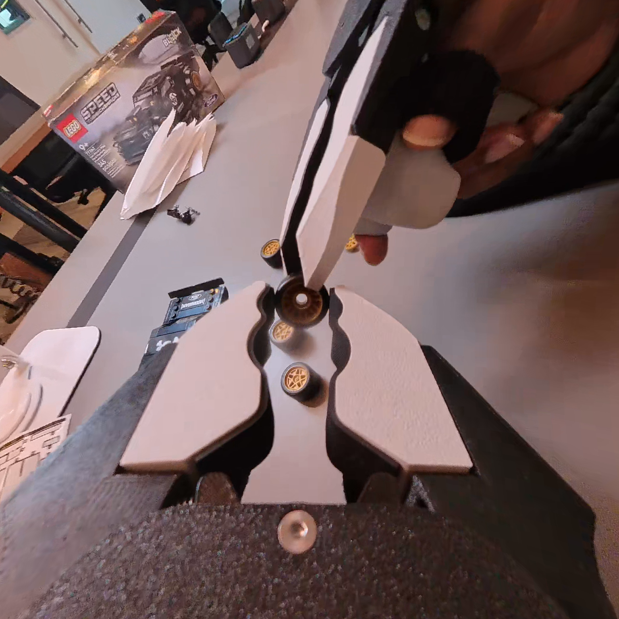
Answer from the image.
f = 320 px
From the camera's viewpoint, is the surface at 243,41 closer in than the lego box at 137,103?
no
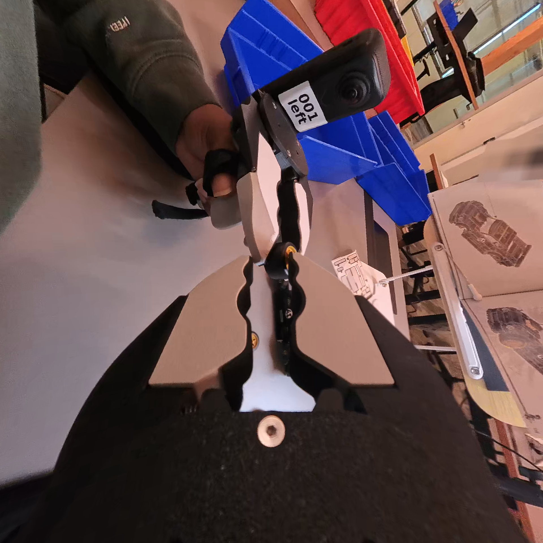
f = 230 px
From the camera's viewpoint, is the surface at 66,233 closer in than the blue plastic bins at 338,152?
yes
